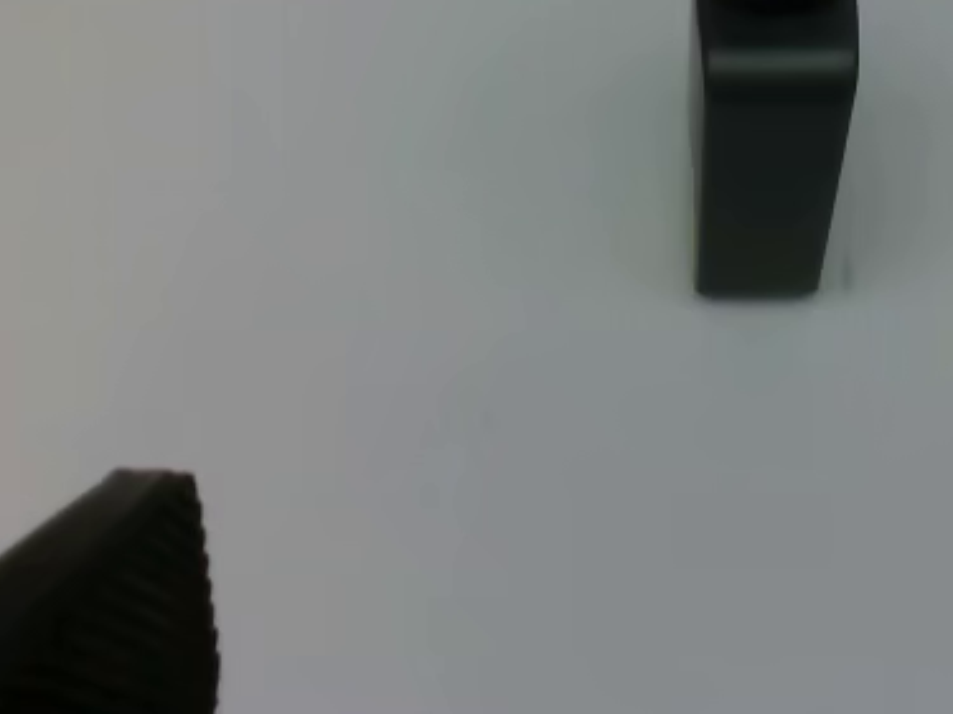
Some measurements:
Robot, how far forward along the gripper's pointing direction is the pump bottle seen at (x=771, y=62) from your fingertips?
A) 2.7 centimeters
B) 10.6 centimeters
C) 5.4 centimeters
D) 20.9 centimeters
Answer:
D
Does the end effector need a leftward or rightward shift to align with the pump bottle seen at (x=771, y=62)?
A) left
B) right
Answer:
B
